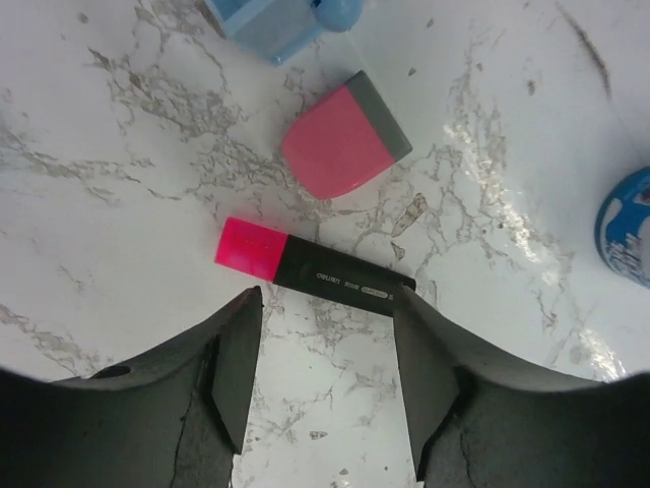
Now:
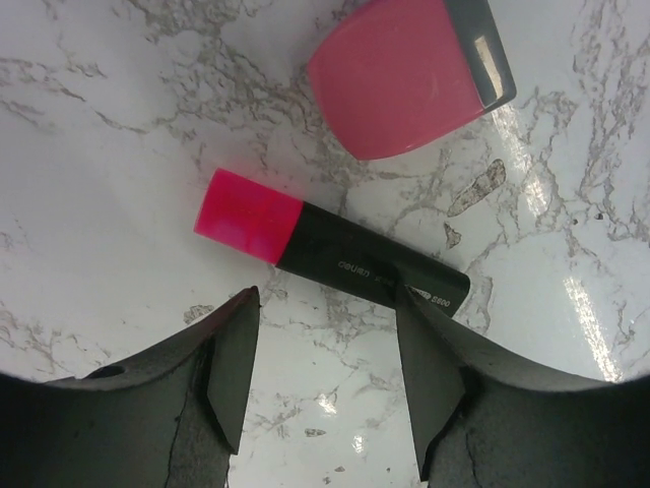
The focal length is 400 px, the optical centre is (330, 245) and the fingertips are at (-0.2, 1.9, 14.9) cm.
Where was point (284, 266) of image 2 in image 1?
[278, 282]
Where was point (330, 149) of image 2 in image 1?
[303, 198]
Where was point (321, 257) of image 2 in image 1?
[303, 271]
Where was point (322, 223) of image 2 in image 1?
[302, 246]
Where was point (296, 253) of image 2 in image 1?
[285, 270]
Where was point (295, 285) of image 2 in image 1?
[289, 301]
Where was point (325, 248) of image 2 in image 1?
[305, 264]
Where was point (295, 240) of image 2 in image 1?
[283, 261]
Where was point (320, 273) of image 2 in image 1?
[305, 285]
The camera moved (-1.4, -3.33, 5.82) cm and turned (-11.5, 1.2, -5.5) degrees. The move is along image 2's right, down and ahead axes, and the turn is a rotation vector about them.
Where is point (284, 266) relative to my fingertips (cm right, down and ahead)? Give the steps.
In image 1: (278, 282)
Lens distortion: small
Without the rotation = (278, 282) rotated by (11.5, -1.2, 5.5) degrees = (270, 196)
Shift in y = 196 - 266 = -70 px
Pixels from centre = 196 - 245 = -49 px
Depth = (focal length * move down - pixels from centre * move ahead) / shift = (400 * (-3.33) - (-49) * 5.82) / (-70) = (-1332 - (-285.18)) / (-70) = -1046.82 / (-70) = 15.0 cm
Right of the camera = (x - centre x) * depth / focal length = (284 - 330) * 15.0 / 400 = -1.7 cm
Down from the camera = (y - centre y) * depth / focal length = (266 - 245) * 15.0 / 400 = 0.8 cm
From the fingertips = (right, down, depth) - fingertips = (-1.7, 0.8, 15.0) - (-0.2, 1.9, 14.9) = (-1.5, -1.1, 0.1) cm
Would closing now pinch that exact spot? maybe
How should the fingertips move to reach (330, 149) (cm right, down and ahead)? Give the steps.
In image 1: (303, 198)
Lens distortion: small
Without the rotation = (303, 198) rotated by (11.5, -1.2, 5.5) degrees = (302, 110)
Shift in y = 110 - 149 = -39 px
Pixels from centre = 110 - 245 = -135 px
Depth = (focal length * move down - pixels from centre * move ahead) / shift = (400 * (-3.33) - (-135) * 5.82) / (-39) = (-1332 - (-785.7)) / (-39) = -546.3 / (-39) = 14.0 cm
Right of the camera = (x - centre x) * depth / focal length = (330 - 330) * 14.0 / 400 = 0.0 cm
Down from the camera = (y - centre y) * depth / focal length = (149 - 245) * 14.0 / 400 = -3.4 cm
From the fingertips = (right, down, depth) - fingertips = (0.0, -3.4, 14.0) - (-0.2, 1.9, 14.9) = (0.2, -5.3, -0.9) cm
Would closing now pinch that exact spot? no
